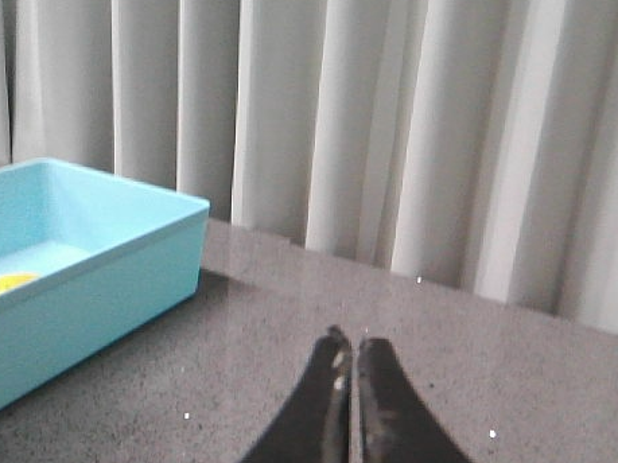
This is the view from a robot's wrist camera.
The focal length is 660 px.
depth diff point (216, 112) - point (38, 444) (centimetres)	41.4
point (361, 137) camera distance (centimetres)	81.2
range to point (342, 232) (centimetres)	85.8
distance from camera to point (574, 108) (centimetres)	68.4
